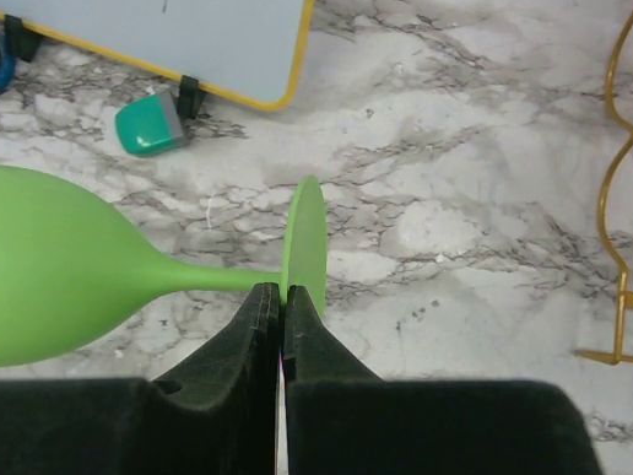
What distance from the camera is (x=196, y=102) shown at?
0.373 metres

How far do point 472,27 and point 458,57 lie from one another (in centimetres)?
2.8

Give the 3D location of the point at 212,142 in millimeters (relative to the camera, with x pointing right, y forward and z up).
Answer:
(-87, 401, 79)

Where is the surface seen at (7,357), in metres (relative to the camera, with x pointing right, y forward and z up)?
(-0.109, 0.164, -0.042)

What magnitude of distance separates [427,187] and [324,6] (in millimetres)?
176

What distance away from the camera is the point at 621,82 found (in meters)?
0.404

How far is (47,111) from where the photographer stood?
0.401 m

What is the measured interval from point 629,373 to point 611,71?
0.248 meters

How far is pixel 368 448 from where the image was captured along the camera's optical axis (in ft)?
0.100

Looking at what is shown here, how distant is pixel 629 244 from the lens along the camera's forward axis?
1.316 ft

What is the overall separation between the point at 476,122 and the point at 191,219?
0.822 feet

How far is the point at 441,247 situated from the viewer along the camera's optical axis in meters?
0.400

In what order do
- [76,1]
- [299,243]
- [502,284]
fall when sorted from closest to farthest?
[299,243] < [76,1] < [502,284]

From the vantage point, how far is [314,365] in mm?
84

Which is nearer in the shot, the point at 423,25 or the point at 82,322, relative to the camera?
the point at 82,322

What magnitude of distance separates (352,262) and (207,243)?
0.121 m

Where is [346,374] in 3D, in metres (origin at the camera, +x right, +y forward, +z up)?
(0.005, 0.080, -0.023)

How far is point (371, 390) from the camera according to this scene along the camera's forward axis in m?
0.033

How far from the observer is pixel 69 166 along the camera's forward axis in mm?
400

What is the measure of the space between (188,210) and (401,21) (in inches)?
9.44

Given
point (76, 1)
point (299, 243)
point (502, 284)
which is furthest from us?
point (502, 284)

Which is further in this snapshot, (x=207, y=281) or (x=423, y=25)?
(x=423, y=25)

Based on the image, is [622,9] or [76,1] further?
[622,9]
